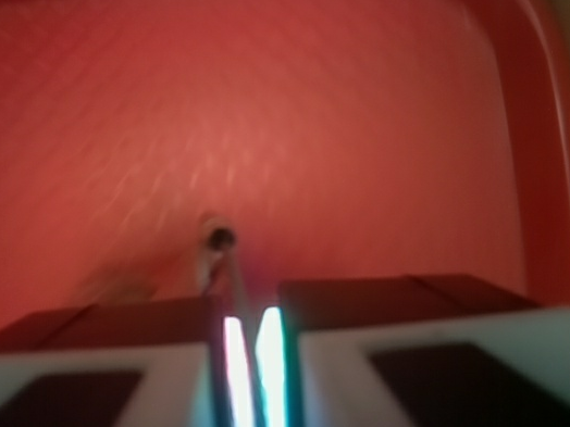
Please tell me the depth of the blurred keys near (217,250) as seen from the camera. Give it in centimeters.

~13 centimeters

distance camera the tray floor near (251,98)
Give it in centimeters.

~13 centimeters

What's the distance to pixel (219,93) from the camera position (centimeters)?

~12 centimeters

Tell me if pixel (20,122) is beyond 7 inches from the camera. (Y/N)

N

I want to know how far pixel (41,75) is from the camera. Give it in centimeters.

~12 centimeters

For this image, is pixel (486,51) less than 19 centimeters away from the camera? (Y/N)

Y

